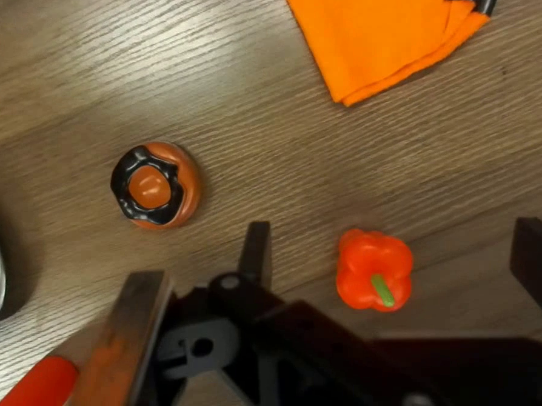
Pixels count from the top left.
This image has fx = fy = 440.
Query: Where along the depth axis is the red bell pepper, counting from the camera? Roughly is fine.
Result: Roughly 11 in.
Query: The red bell pepper width? Roughly is fine.
Result: Approximately 2 in.
